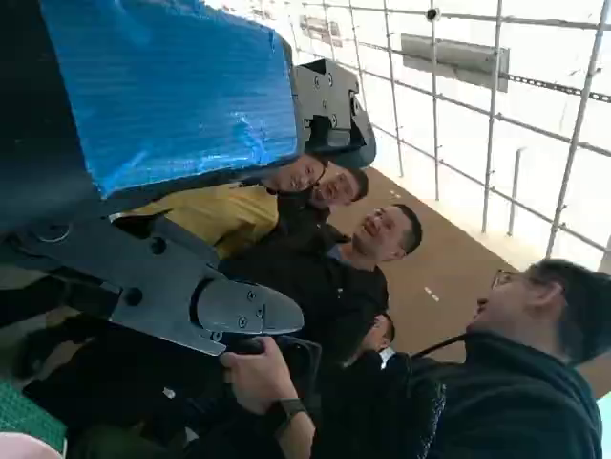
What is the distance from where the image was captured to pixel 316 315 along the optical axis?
93.6cm
